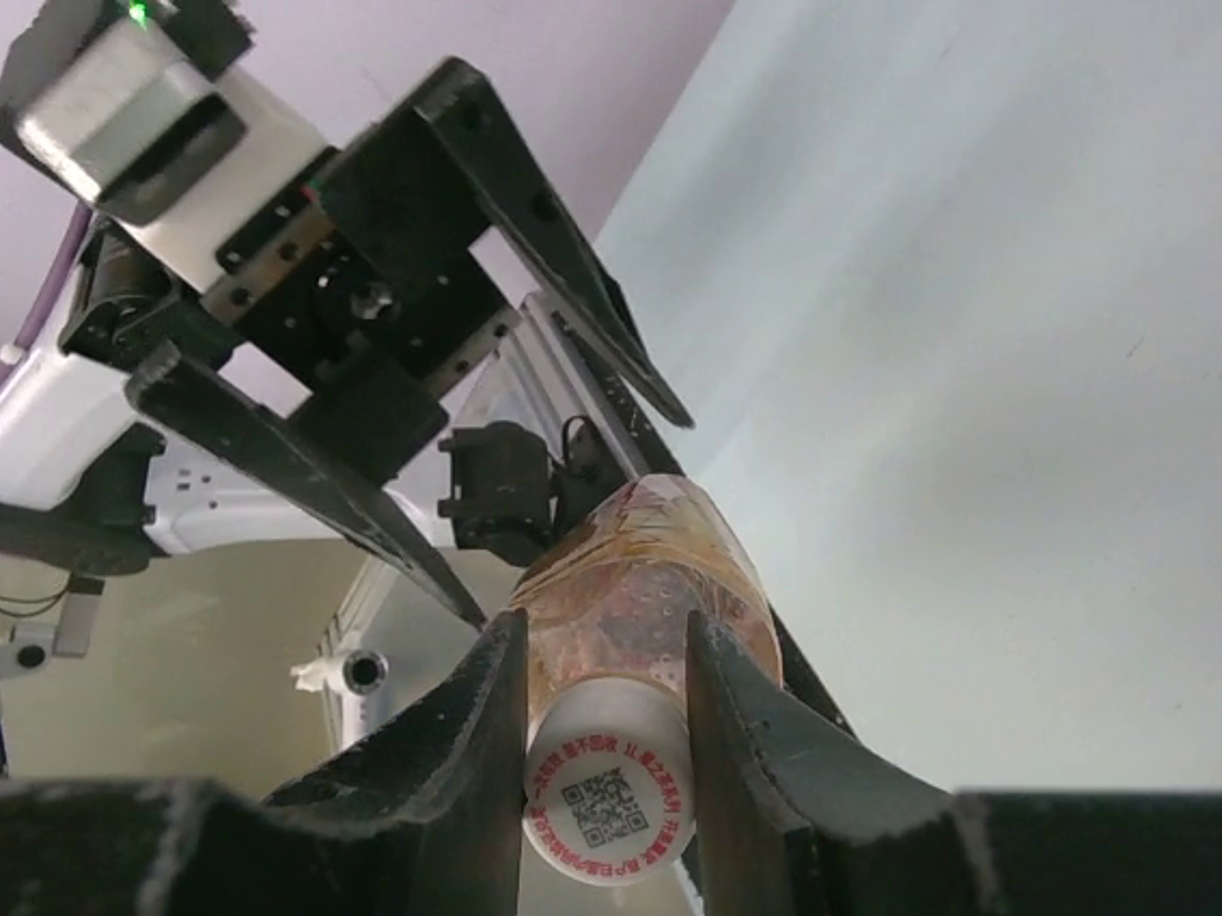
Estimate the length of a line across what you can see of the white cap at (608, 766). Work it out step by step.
True size ≈ 3.3 cm
Edges: (608, 677), (608, 884)
Apparent size = 884 - 677 = 207 px
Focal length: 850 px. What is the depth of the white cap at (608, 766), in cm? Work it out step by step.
Distance from the camera = focal length * true size / apparent size = 850 * 3.3 / 207 = 13.6 cm
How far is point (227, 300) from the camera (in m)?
0.255
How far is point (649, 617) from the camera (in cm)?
17.4
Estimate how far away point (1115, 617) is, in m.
0.374
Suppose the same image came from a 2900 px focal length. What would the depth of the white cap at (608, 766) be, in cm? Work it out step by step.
Distance from the camera = focal length * true size / apparent size = 2900 * 3.3 / 207 = 46.2 cm
